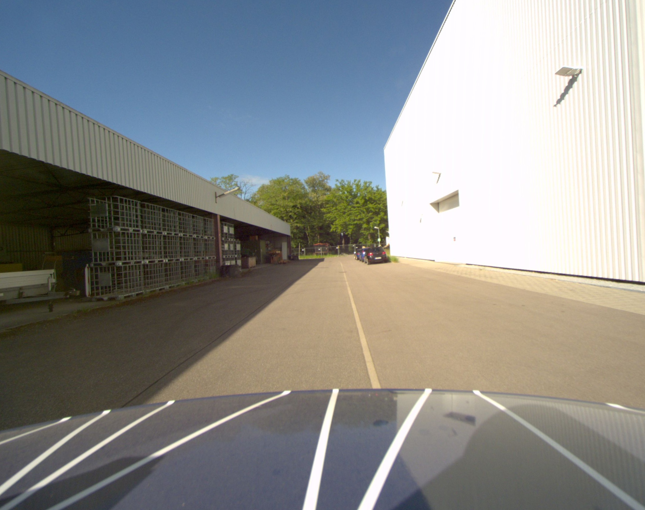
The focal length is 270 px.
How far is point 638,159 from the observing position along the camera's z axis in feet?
19.5

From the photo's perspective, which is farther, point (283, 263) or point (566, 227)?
point (283, 263)

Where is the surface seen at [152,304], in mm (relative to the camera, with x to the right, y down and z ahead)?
(-5666, 1656, 9535)

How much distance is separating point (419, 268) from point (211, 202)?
42.8 ft

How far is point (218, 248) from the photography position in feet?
56.6

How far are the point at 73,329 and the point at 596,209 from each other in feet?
44.4

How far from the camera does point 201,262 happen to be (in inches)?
704

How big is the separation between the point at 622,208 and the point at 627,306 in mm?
2782

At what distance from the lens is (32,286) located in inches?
326

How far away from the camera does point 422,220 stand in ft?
72.6

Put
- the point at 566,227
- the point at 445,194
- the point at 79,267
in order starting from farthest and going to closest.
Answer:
1. the point at 445,194
2. the point at 79,267
3. the point at 566,227

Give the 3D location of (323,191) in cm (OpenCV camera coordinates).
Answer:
(50, -1424, 6107)

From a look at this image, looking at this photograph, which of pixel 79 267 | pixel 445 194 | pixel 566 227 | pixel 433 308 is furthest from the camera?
pixel 445 194

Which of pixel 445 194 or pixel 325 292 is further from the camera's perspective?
pixel 445 194

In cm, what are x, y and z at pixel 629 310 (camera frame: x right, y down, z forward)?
(589, 106, 494)

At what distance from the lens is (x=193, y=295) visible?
10963 millimetres

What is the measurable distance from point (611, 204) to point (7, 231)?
30640mm

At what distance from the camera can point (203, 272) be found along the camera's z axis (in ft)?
48.7

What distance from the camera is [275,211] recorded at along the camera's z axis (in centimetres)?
5112

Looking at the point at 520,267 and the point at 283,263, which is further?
the point at 283,263

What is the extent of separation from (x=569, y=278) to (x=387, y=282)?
6340 millimetres

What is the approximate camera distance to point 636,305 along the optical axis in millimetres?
5311

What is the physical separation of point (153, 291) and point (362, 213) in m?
43.1
